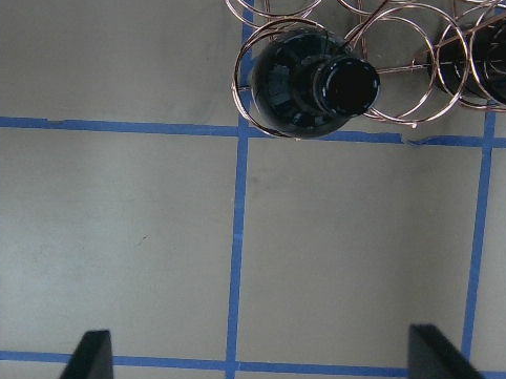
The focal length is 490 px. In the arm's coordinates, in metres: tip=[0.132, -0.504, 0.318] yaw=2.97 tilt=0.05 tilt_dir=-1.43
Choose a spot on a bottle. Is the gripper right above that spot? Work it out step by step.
Bottle: pixel (292, 64)
Going straight down, the gripper lands at: (239, 202)
Gap right in the picture: about 0.031 m
Gap up in the picture: about 0.109 m
Picture right, in the arm's axes = (cos(yaw), sin(yaw)) = (cos(2.97), sin(2.97)) = (-0.985, 0.171)
Picture up, in the arm's axes = (-sin(yaw), cos(yaw)) = (-0.171, -0.985)
Move = gap right * picture right + gap up * picture up = 0.031 * (-0.985, 0.171) + 0.109 * (-0.171, -0.985) = (-0.049, -0.102) m
Target = tip + move = (0.132, -0.504) + (-0.049, -0.102) = (0.083, -0.606) m
Length of the move = sqrt((-0.049)^2 + (-0.102)^2) = 0.113 m
Lined up (within 0.02 m)? 0.113 >= 0.02, so no
